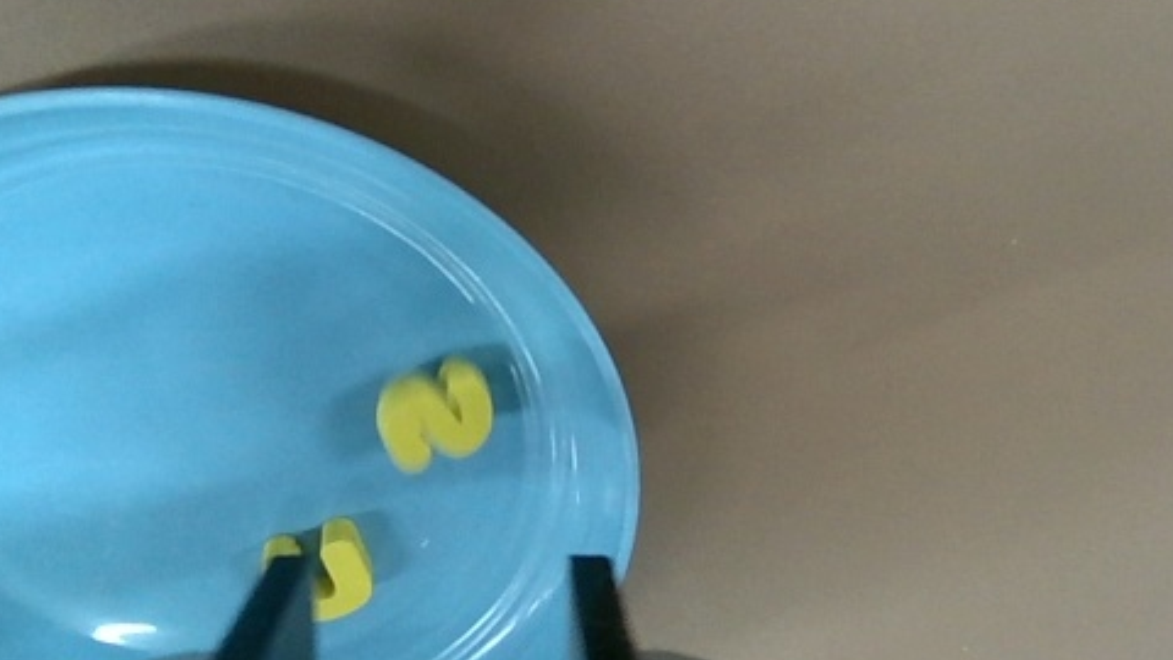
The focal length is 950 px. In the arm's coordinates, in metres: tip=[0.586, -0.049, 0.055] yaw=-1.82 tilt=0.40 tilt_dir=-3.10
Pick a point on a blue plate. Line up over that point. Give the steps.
Blue plate: at (54, 348)
Spot straight below the gripper: (422, 428)
Error right in the image ≈ -0.074 m
Error up in the image ≈ 0.026 m
Image right, in the arm's axes = (cos(yaw), sin(yaw)) = (cos(-1.82), sin(-1.82)) = (-0.247, -0.969)
Image up, in the arm's axes = (-sin(yaw), cos(yaw)) = (0.969, -0.247)
Move = error right × image right + error up × image up = -0.074 × (-0.247, -0.969) + 0.026 × (0.969, -0.247) = (0.043, 0.065) m
New position = tip + move = (0.586, -0.049) + (0.043, 0.065) = (0.629, 0.016) m
Distance to move = √(0.043² + 0.065²) = 0.078 m
Lined up to begin with (within 0.02 m)? 0.078 ≥ 0.02, so no
